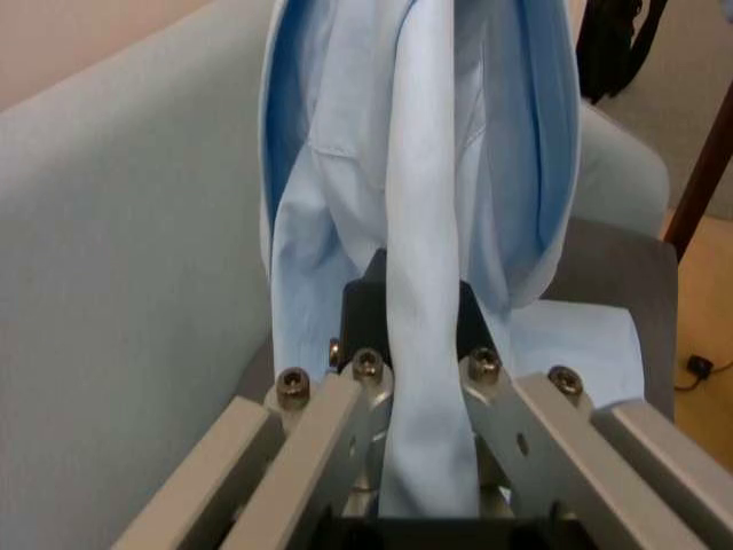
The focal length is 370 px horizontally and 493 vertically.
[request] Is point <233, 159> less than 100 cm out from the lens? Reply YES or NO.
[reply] YES
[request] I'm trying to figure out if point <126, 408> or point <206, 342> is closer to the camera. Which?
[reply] point <126, 408>
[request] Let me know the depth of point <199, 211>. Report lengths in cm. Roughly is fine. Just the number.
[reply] 54
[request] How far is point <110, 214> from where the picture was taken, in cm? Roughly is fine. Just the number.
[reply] 44
